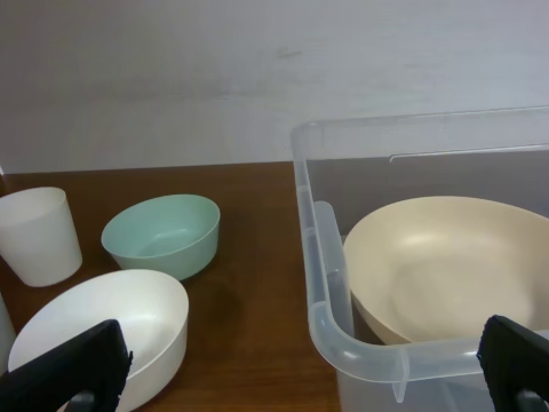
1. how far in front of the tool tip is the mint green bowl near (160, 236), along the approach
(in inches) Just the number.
11.8
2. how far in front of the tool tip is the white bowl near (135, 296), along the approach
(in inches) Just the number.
7.0
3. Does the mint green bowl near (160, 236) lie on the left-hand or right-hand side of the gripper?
left
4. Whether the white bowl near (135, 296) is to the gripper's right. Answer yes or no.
no
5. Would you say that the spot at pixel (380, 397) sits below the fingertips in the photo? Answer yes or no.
yes
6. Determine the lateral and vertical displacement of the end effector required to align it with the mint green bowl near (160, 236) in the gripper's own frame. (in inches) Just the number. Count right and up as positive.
-6.8, -5.8
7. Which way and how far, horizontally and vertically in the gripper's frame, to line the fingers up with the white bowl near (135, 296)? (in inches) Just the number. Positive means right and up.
-5.8, -5.3
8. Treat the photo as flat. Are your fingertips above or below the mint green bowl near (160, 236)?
below
